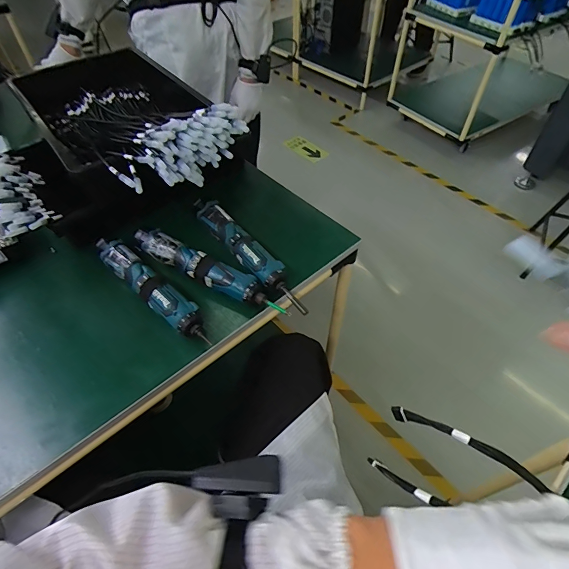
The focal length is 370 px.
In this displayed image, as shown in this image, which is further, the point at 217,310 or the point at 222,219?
the point at 222,219

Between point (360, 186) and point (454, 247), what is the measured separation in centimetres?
64.8

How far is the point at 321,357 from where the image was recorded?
732 millimetres

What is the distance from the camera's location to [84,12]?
0.910m

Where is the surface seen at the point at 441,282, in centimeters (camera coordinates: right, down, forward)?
(93.8, -1.1, 222.3)

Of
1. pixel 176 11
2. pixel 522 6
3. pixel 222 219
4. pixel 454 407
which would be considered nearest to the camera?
pixel 222 219

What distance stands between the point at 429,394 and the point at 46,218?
96.66 inches

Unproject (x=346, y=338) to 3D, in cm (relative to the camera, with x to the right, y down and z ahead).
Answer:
(44.7, 38.9, 266.8)

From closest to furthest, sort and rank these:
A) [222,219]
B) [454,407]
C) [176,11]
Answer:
[222,219] < [176,11] < [454,407]

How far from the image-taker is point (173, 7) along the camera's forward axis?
0.861m

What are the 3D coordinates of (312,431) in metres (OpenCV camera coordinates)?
(0.044, 0.229, 0.579)

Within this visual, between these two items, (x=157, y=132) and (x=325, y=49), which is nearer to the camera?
(x=157, y=132)

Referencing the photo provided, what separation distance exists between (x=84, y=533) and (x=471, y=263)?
2.222m

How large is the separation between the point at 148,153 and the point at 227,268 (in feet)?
0.667

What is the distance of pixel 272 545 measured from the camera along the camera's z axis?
26.6 cm

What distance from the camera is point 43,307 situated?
0.602 metres

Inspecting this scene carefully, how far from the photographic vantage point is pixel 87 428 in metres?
0.477

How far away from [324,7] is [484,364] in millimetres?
2434

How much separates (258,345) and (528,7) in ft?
6.315

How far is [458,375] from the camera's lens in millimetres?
2337

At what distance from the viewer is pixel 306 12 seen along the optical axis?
2.373 metres

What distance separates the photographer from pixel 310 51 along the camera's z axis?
97.99 inches
